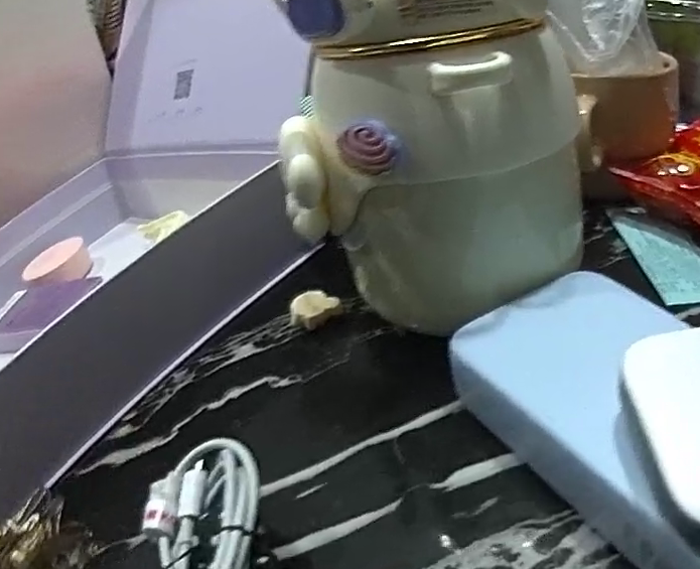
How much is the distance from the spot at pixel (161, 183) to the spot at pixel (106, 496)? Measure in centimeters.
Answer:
About 24.5 centimeters, straight-line.
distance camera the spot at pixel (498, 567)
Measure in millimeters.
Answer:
Around 157 millimeters.
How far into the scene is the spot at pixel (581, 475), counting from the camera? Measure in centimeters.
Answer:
That's 15.2 centimeters.
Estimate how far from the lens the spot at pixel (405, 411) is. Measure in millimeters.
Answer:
Maybe 221 millimeters.
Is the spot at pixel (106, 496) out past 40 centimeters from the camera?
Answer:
no
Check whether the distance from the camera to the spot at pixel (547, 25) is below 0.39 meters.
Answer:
yes
